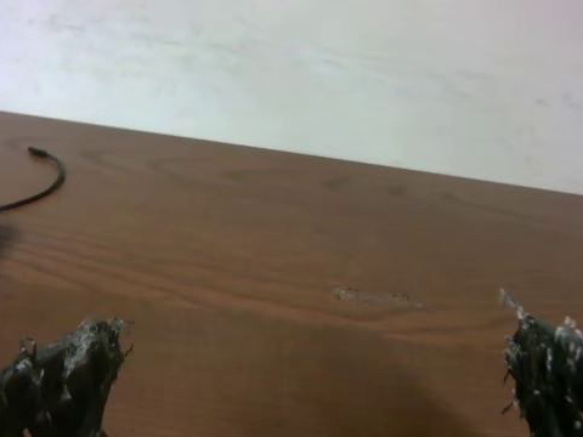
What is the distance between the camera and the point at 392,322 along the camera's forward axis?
0.327 metres

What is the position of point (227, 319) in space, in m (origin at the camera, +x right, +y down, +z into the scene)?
(-0.050, 0.080, 0.315)

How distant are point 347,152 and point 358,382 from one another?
1.238 feet

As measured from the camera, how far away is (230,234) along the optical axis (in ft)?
1.348

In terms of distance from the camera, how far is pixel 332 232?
0.430 meters

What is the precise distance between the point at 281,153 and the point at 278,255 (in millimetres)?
242

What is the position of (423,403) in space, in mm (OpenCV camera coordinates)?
(90, 127, 266)

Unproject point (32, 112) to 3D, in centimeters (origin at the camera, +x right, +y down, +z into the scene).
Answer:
(-39.8, -16.4, 61.6)

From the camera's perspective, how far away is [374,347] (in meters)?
0.302

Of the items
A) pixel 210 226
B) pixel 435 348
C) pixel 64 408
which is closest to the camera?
pixel 64 408

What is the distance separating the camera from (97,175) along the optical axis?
48.8 cm

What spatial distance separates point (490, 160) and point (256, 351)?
0.456m

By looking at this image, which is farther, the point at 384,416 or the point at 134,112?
the point at 134,112

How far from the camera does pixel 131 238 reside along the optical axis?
39.1 centimetres

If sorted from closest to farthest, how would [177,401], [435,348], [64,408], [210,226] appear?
[64,408], [177,401], [435,348], [210,226]

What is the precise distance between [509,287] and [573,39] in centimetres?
33.5

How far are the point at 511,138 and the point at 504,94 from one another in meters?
0.067

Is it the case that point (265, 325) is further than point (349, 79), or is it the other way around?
point (349, 79)

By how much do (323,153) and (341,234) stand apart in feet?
0.650

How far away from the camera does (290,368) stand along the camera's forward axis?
0.925ft

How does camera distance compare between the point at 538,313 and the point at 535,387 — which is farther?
the point at 538,313

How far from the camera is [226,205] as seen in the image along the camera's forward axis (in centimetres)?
45.6

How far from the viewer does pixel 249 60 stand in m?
0.533
